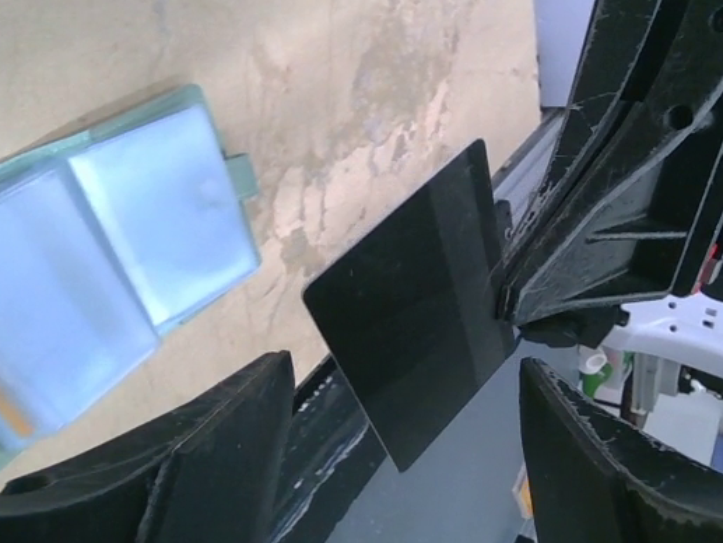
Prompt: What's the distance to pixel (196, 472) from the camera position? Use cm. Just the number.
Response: 8.8

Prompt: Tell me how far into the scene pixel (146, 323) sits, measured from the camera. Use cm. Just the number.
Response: 29.1

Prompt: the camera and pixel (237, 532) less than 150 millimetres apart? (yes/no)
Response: Yes.

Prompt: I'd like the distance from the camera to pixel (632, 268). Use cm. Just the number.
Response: 20.4

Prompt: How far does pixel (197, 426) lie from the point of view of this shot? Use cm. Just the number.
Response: 9.8

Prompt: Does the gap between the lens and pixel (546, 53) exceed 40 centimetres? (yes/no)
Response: Yes.

